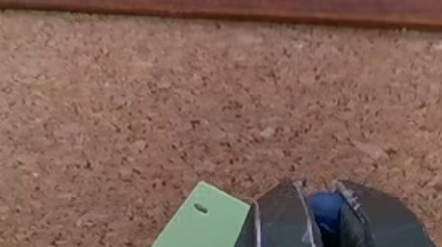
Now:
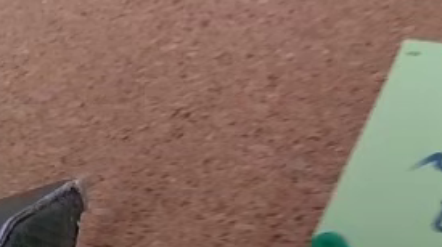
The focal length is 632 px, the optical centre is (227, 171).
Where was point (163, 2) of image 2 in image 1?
out of view
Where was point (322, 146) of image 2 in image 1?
out of view
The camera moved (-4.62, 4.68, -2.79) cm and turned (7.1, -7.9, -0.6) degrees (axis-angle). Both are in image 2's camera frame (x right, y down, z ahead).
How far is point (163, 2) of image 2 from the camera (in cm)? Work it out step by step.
In image 1: out of view, so can't triangulate
Depth ≈ 19.4 cm
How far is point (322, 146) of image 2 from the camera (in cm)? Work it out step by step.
In image 1: out of view, so can't triangulate
Depth ≈ 13.9 cm
